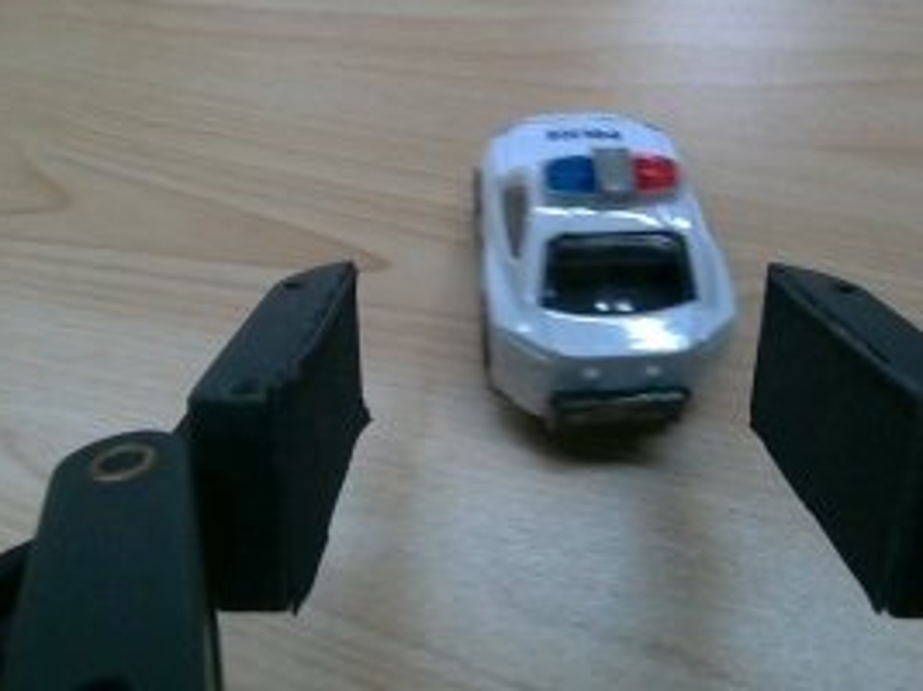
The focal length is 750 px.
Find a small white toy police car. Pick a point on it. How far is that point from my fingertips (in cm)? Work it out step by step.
Where the fingertips would meet: pixel (552, 333), depth ~ 11.2 cm
Small white toy police car: pixel (603, 274), depth ~ 11.6 cm
Forward = object depth - fingertip depth = 11.6 - 11.2 = 0.4 cm
Right of the fingertips ~ 0.8 cm
Down from the fingertips ~ -0.9 cm
Total distance = sqrt(forward**2 + right**2 + down**2) = sqrt(0.4**2 + 0.8**2 + (-0.9)**2) = 1.3 cm
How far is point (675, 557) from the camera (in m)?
0.121
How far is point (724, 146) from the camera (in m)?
0.168
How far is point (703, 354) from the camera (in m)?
0.113
